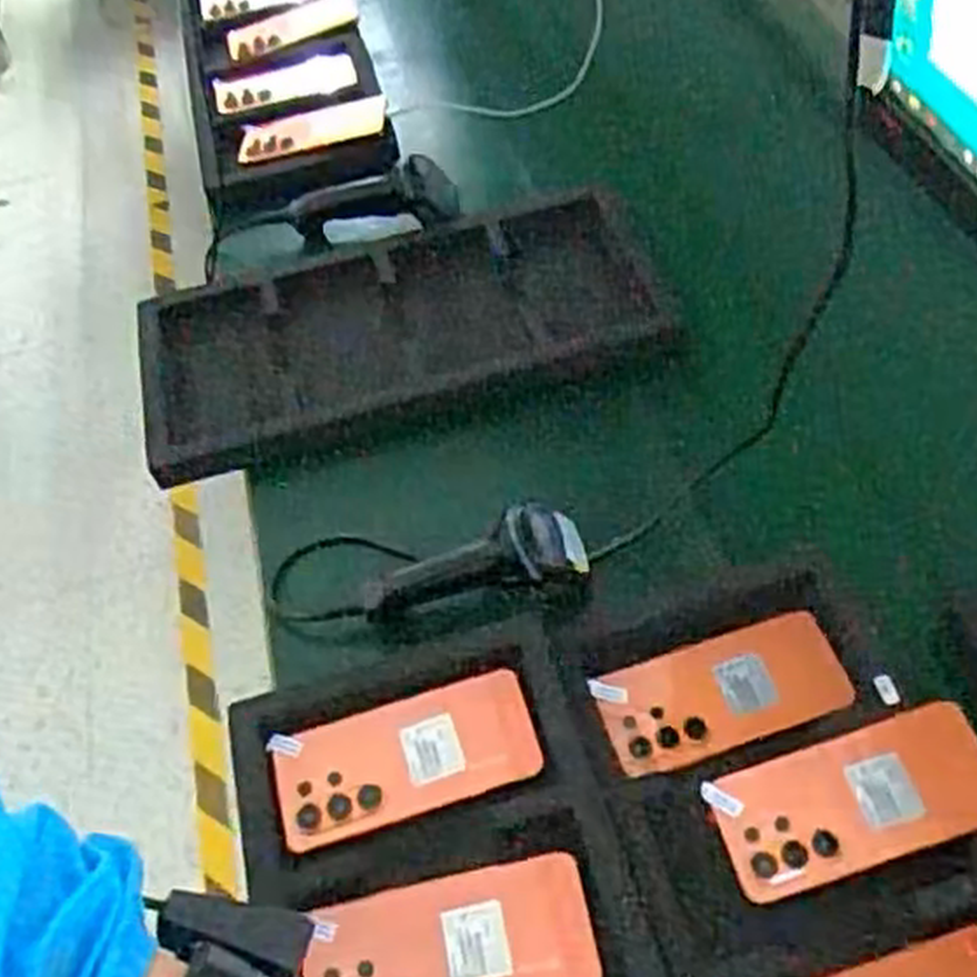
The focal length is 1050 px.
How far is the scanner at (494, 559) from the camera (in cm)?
80.8
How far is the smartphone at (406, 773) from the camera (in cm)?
69.5
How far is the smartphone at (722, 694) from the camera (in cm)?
73.7
